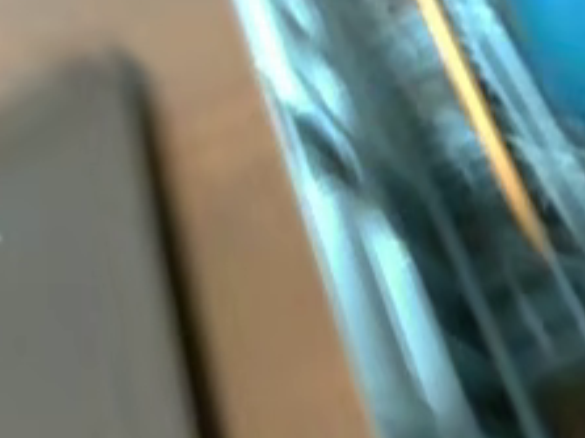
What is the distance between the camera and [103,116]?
1.419ft

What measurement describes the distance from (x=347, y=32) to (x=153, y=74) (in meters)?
0.144

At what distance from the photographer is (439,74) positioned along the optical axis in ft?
1.067

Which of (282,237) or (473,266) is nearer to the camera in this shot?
(473,266)

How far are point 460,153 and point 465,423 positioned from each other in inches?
4.79

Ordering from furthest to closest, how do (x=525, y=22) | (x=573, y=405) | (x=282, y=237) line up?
(x=282, y=237) > (x=573, y=405) > (x=525, y=22)

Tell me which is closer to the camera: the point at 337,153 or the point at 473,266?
the point at 337,153

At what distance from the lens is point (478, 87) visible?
307 millimetres

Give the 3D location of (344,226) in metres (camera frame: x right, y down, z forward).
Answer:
(0.014, 0.002, 0.209)

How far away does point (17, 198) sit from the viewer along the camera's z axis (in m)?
0.443

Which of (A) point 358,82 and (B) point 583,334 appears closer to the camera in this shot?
(B) point 583,334

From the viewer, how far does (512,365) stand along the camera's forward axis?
25.6cm

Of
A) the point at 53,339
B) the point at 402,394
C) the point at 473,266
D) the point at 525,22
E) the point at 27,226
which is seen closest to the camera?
the point at 402,394

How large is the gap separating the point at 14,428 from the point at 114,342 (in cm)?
5.7

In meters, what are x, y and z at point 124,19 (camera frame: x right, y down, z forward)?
(-0.087, -0.106, 0.468)

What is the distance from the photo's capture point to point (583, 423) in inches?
9.61

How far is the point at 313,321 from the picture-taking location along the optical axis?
1.053 ft

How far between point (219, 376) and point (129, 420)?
40 mm

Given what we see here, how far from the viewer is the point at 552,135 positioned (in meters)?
0.276

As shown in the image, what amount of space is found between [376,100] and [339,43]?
0.024 meters

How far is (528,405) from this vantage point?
0.824 ft

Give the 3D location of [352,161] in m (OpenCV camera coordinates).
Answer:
(0.018, -0.016, 0.243)

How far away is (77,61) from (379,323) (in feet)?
1.039
